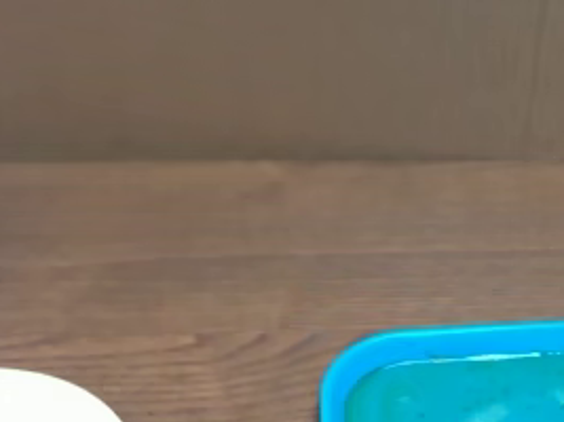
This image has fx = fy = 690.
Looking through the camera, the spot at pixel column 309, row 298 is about 17 inches away.
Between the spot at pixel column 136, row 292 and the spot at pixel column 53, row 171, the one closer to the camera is the spot at pixel column 136, row 292.
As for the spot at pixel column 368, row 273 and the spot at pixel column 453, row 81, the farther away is the spot at pixel column 453, row 81.
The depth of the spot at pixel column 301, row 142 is 24 inches.
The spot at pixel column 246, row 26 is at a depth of 23 inches.
